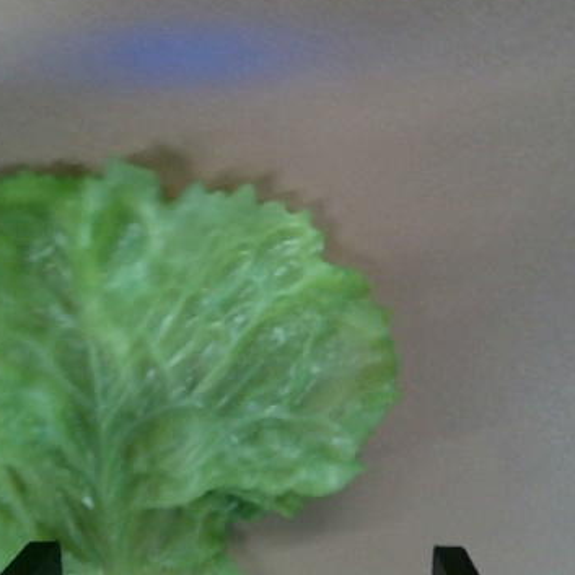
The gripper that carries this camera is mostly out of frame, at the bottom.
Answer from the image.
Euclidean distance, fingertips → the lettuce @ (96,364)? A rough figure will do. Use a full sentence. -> The gap from the gripper tips to the lettuce @ (96,364) is around 7 cm.
